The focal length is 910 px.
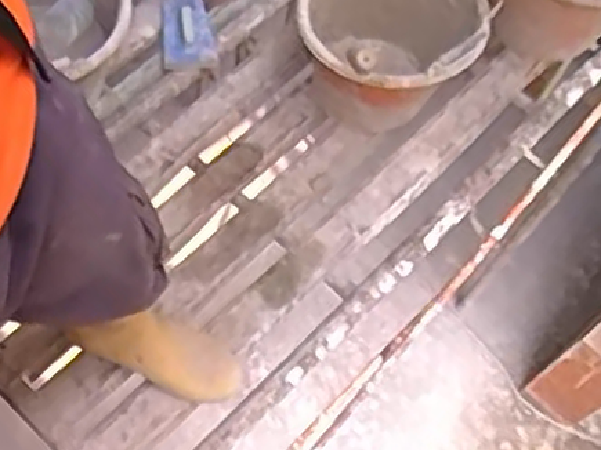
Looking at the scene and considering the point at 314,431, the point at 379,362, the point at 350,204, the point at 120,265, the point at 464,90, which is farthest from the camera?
the point at 379,362

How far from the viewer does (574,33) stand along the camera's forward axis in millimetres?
1580

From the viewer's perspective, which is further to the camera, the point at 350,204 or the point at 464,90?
the point at 464,90

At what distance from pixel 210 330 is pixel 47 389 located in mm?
256

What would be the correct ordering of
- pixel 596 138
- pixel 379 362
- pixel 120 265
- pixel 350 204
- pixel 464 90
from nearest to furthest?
pixel 120 265
pixel 350 204
pixel 464 90
pixel 379 362
pixel 596 138

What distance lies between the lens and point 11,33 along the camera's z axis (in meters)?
0.574

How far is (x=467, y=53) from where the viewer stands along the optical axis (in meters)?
1.396

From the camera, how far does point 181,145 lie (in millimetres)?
1528

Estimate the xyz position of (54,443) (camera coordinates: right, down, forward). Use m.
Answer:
(-0.348, 0.313, 1.248)

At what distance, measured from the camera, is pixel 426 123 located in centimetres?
160.5

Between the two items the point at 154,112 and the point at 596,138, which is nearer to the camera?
the point at 154,112

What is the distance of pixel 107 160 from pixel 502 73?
1053 mm

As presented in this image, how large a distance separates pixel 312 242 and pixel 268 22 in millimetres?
447

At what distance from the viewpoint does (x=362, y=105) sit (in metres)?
1.531

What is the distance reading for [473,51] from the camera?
1397 mm

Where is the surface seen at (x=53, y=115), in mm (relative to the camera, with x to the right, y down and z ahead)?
(-185, -83, 668)

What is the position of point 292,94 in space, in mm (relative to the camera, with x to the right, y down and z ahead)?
(-17, -221, 1570)

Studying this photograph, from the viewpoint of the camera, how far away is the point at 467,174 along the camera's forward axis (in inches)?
61.59

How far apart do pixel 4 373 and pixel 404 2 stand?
0.905 metres

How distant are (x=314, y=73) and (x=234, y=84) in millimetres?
141

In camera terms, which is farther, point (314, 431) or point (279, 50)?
point (314, 431)

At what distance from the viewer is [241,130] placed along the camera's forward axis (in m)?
1.550

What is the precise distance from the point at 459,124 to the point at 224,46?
0.427 metres
